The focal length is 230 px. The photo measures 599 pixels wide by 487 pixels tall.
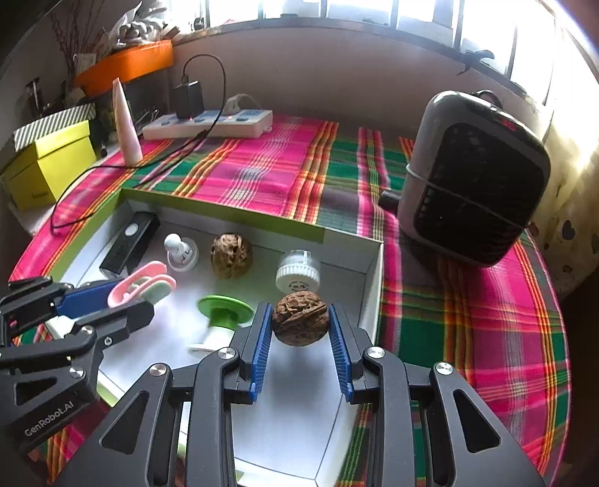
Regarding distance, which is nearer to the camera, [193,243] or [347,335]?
[347,335]

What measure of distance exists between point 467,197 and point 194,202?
0.20 meters

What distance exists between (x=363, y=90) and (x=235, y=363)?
1.611 feet

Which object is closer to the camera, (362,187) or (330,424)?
(330,424)

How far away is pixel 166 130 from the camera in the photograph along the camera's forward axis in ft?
1.06

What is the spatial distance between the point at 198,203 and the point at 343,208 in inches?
4.91

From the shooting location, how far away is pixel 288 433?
9.5 centimetres

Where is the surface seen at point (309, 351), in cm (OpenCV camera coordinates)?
(0.7, 5.9, 12.6)

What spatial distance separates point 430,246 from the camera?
17.1 cm

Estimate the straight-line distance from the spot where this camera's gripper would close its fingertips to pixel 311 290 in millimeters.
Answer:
17

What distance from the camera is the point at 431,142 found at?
0.12 meters

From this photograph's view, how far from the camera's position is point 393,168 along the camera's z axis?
0.896ft

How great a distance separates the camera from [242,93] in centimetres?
42.7

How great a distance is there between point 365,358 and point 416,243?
142 millimetres

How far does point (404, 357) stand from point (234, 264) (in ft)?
0.41

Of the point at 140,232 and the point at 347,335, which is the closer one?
the point at 347,335

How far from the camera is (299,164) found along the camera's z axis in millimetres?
261

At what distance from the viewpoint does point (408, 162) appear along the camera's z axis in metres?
0.29

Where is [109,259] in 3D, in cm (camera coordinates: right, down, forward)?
(-14.5, 0.7, 13.4)

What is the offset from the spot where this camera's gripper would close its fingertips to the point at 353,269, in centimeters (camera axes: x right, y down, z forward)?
(3.9, -2.3, 3.0)

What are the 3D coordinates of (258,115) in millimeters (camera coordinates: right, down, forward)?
(-62, -215, 316)

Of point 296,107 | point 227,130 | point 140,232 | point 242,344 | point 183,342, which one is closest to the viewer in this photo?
point 242,344

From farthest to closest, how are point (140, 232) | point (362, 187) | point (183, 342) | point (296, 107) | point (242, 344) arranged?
point (296, 107)
point (362, 187)
point (140, 232)
point (183, 342)
point (242, 344)

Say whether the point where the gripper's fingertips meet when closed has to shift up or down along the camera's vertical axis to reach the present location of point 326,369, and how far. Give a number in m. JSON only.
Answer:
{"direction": "down", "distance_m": 0.031}

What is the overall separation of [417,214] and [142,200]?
0.780 ft

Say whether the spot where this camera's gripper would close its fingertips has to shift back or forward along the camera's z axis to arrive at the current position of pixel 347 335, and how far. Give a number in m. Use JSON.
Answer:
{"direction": "back", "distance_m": 0.039}

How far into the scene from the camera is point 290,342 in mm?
114
